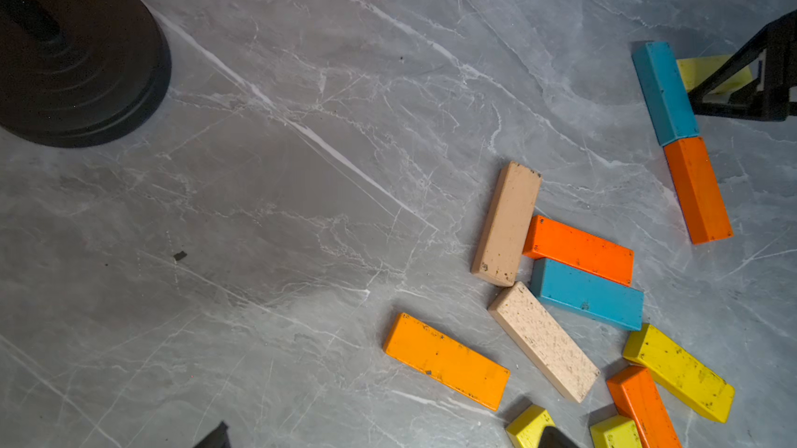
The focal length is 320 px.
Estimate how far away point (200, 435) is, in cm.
19.0
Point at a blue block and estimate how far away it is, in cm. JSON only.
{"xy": [564, 286], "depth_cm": 23.6}
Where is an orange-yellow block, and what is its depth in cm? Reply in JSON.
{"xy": [417, 345], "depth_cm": 20.9}
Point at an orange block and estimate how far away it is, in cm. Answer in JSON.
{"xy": [633, 387], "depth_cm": 23.5}
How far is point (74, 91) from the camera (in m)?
0.189
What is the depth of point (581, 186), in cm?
27.0
